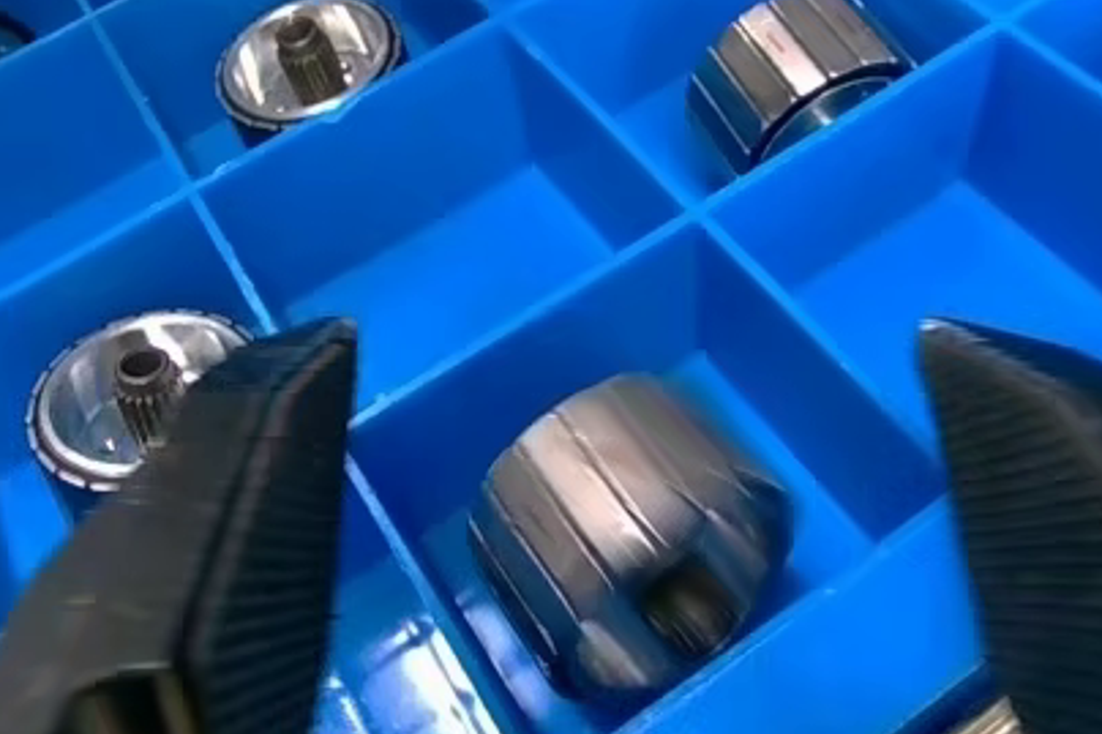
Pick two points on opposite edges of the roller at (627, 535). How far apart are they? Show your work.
Real size ≈ 3.2 cm
Edge pixels: (514, 623), (737, 451)
Apparent size = √((737 − 514)² + (623 − 451)²) = 282 px
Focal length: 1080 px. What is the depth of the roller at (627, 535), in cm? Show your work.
Depth = focal length × real size / apparent size = 1080 × 3.2 / 282 = 12.3 cm
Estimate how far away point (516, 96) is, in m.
0.17
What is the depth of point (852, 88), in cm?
15.0
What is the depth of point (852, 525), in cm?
13.6
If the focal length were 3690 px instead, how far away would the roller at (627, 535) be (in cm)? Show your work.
Depth = focal length × real size / apparent size = 3690 × 3.2 / 282 = 41.9 cm
